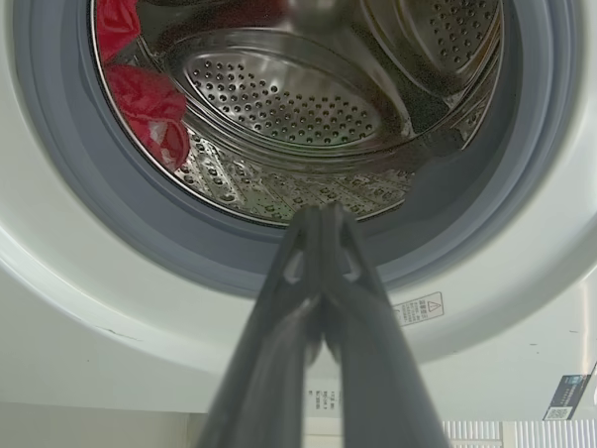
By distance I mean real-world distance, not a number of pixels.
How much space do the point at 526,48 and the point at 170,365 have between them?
0.372 m

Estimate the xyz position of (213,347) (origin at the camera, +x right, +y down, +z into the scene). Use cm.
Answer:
(-7.5, 10.9, 44.6)

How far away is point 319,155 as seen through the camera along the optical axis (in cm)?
77.0

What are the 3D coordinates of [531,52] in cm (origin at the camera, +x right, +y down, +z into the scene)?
(13.7, -10.1, 27.3)

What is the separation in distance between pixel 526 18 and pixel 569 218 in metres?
0.150

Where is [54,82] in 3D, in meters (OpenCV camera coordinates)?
(-0.158, -0.092, 0.321)

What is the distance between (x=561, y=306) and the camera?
0.365m

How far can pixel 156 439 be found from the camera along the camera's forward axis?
52.78 inches

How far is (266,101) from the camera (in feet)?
2.349

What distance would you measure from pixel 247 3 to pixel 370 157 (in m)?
0.288

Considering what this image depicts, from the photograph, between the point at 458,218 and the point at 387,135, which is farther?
the point at 387,135

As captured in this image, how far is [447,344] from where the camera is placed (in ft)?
1.340

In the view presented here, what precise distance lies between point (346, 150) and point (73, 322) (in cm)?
48.1

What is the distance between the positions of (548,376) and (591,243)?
0.138 meters

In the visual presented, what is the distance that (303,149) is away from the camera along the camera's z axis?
76.1cm

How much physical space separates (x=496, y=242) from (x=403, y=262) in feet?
0.232

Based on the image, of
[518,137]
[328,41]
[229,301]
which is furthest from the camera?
[328,41]

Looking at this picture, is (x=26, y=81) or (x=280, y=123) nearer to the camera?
(x=26, y=81)

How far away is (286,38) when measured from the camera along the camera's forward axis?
0.661 metres

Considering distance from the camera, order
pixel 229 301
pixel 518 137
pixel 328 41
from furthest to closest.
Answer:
1. pixel 328 41
2. pixel 229 301
3. pixel 518 137

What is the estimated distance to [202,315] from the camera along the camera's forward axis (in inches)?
17.02

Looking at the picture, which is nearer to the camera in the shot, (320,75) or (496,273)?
(496,273)

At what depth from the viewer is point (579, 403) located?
43.5 cm
